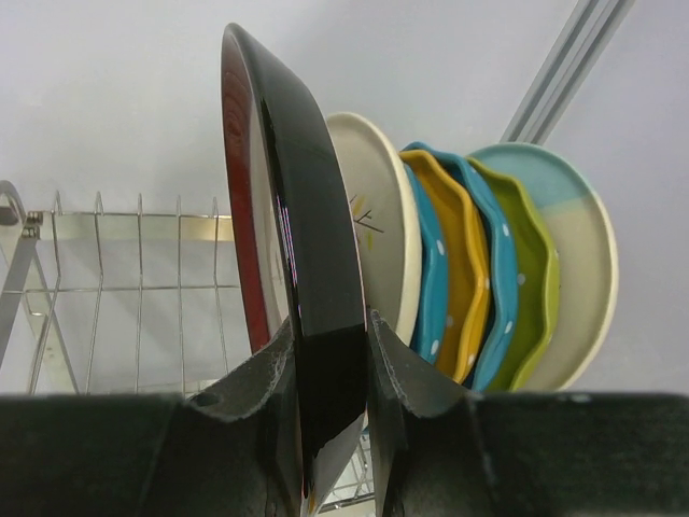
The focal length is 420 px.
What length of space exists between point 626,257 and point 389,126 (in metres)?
0.242

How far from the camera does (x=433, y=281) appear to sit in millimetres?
213

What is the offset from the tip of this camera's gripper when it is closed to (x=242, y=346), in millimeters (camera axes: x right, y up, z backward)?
(-130, -94, -410)

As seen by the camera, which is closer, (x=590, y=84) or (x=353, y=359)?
(x=353, y=359)

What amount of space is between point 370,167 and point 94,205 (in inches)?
10.16

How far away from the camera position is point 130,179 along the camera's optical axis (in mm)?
350

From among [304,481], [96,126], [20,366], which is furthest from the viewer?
[20,366]

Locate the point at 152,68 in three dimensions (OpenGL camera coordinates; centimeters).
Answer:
(-13.5, 13.6, -29.7)

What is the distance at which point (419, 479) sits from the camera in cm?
6.0

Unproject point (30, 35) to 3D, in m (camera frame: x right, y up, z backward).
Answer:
(-0.197, 0.142, -0.263)

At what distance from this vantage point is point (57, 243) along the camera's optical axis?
1.126ft

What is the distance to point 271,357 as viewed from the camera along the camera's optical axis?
9.9 centimetres

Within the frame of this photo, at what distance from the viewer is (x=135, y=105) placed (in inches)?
12.22

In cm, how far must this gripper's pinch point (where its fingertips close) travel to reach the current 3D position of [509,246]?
12.9

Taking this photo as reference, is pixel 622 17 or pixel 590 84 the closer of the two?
pixel 622 17

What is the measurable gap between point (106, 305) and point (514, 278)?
1.327 ft

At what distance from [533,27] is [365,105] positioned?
163mm

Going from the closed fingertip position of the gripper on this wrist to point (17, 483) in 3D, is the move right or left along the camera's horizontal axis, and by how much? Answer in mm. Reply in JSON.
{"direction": "left", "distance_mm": 22}

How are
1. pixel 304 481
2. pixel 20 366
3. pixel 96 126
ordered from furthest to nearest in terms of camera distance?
1. pixel 20 366
2. pixel 96 126
3. pixel 304 481

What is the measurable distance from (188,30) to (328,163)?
0.239 meters

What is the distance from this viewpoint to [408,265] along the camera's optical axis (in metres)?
0.190

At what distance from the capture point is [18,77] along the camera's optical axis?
27.6cm

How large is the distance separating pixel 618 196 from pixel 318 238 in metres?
0.371

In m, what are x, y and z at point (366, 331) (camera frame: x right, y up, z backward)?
(0.007, -0.020, -0.118)

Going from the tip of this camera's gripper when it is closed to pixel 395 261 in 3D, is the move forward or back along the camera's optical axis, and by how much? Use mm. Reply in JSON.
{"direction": "forward", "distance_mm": 49}

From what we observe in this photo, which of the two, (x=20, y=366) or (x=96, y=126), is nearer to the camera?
(x=96, y=126)

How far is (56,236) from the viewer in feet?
1.088
